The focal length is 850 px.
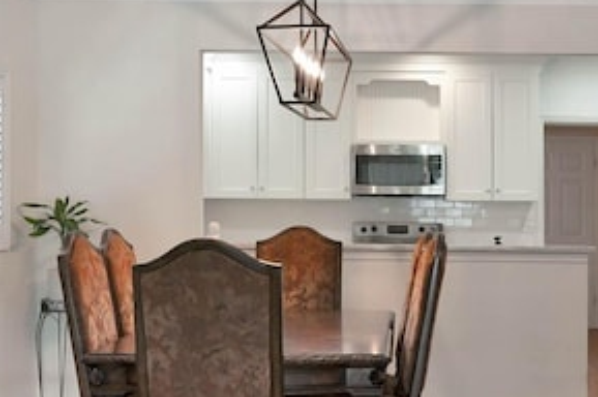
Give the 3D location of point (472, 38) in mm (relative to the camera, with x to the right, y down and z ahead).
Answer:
(1032, -952, 4934)

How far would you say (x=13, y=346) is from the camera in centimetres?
492

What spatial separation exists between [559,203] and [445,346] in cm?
445

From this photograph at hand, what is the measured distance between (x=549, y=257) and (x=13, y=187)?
120 inches

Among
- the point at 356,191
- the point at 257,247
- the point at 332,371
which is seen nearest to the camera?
the point at 332,371

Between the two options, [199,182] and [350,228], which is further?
[350,228]

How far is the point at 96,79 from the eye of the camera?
5161 millimetres

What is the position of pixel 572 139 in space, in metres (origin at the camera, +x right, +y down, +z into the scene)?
(2.94, -0.64, 8.83)

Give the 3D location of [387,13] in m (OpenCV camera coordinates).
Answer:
(0.53, -1.10, 4.98)

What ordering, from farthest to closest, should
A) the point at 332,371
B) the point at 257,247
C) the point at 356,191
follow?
the point at 356,191 → the point at 257,247 → the point at 332,371

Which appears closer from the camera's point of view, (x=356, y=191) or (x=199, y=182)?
(x=199, y=182)

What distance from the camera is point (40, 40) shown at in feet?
17.1

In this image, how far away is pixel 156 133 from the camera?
5117 mm

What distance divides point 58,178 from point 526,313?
2857 mm

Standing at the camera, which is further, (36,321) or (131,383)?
(36,321)

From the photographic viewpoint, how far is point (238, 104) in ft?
22.3

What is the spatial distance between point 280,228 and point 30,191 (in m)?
2.38

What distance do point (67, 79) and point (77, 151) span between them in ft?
1.41

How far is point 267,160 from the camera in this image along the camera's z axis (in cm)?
677

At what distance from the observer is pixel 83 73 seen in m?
5.17

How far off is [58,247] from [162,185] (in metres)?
0.72

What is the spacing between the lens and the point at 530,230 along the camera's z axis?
6855 mm

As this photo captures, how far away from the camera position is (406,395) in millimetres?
3357
